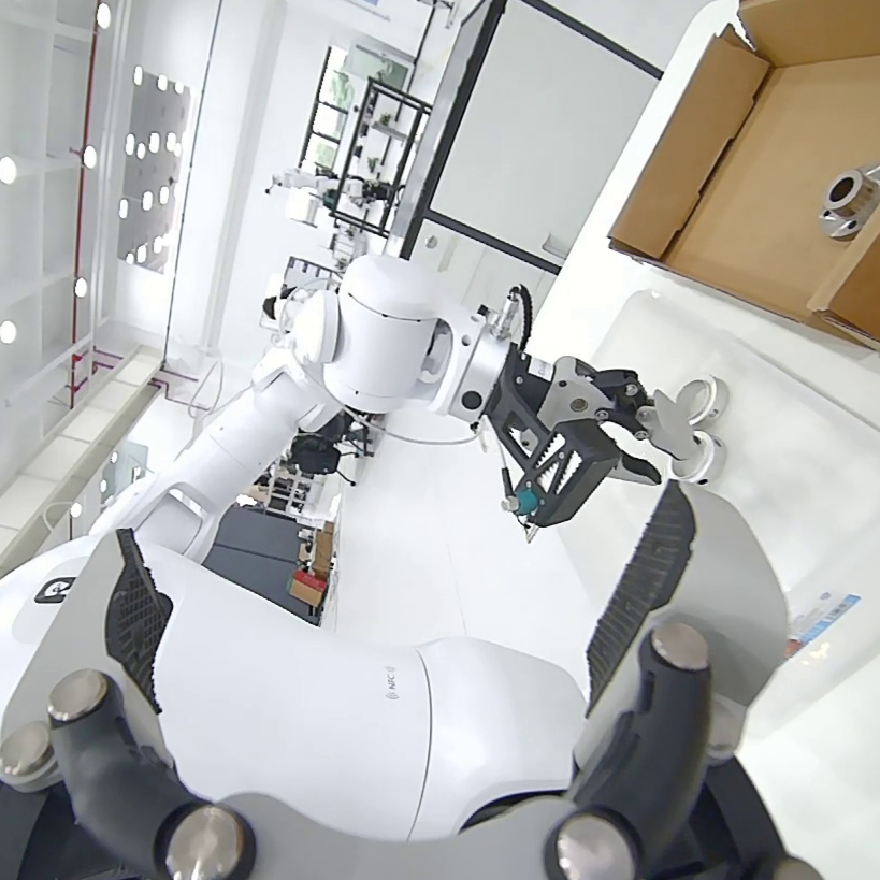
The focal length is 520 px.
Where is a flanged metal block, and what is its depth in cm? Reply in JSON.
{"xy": [850, 198], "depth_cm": 33.7}
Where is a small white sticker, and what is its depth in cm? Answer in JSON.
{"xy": [827, 612], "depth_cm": 31.0}
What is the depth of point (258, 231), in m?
6.364
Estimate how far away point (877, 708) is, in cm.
26.9
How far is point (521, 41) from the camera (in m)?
0.837
